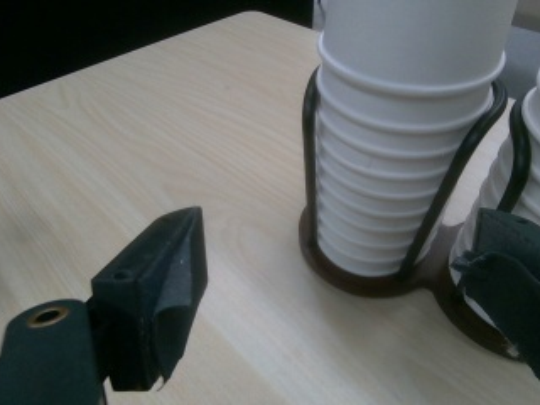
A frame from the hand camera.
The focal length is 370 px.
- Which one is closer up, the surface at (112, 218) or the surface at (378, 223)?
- the surface at (378, 223)
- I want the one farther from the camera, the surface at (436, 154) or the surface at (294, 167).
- the surface at (294, 167)
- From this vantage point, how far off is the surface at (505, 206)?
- 16.1 centimeters
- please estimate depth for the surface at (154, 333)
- 7.0 centimeters
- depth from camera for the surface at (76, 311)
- 6.5 centimeters
